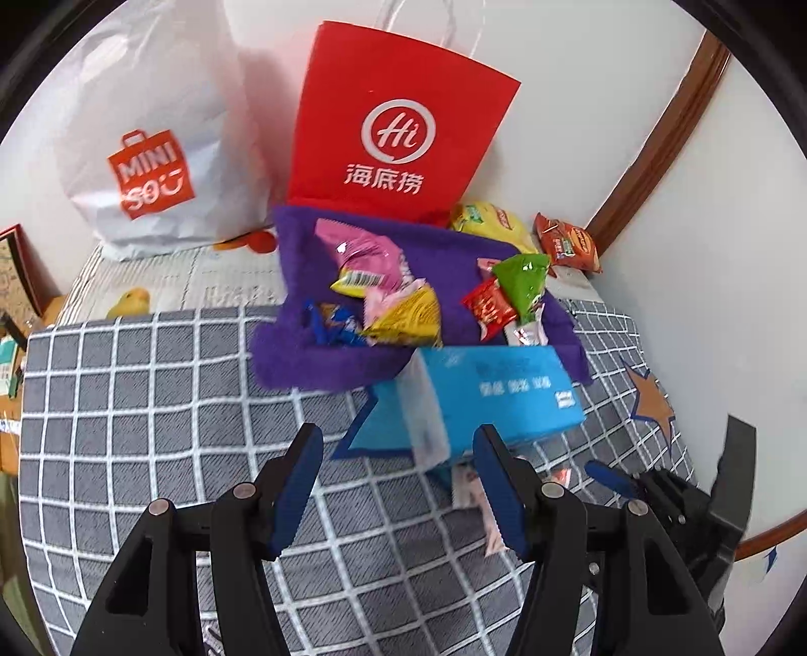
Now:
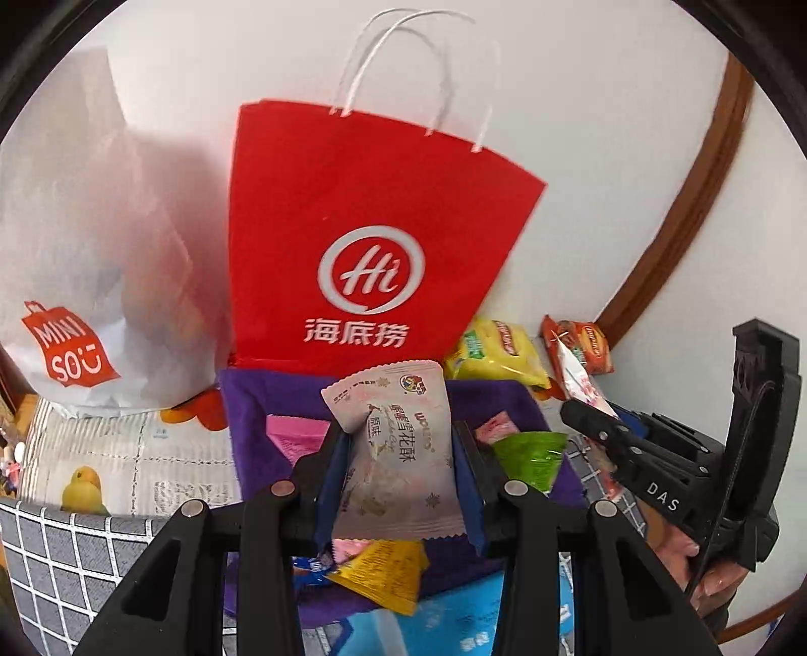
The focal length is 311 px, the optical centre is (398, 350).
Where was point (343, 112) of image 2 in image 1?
[384, 32]
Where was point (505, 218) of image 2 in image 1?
[491, 103]
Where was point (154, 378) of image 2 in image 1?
[223, 202]
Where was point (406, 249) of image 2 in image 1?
[423, 117]
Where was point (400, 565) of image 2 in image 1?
[422, 309]
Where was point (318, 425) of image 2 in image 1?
[355, 229]
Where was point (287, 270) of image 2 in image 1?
[340, 126]
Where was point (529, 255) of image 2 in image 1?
[519, 155]
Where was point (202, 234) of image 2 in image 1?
[264, 116]
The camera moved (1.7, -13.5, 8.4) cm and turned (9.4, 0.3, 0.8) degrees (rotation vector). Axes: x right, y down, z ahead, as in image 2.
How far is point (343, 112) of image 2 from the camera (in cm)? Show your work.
In image 1: (384, 32)
Lens distortion: too large to triangulate
Depth by eye ≈ 14.4 cm
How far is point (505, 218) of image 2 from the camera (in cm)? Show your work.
In image 1: (491, 103)
Lens distortion: too large to triangulate
Depth by eye ≈ 22.4 cm
